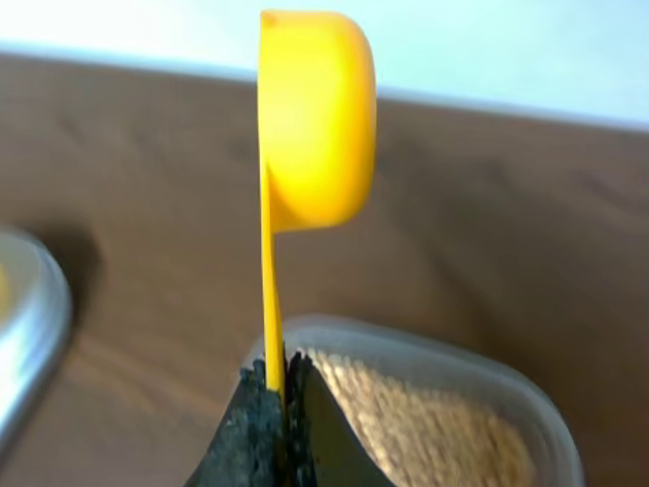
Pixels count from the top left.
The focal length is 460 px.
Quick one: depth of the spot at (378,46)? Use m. The camera is 0.440 m from the spot at (378,46).
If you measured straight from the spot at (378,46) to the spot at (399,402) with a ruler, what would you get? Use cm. 32.9 cm
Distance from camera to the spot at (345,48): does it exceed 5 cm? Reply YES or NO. YES
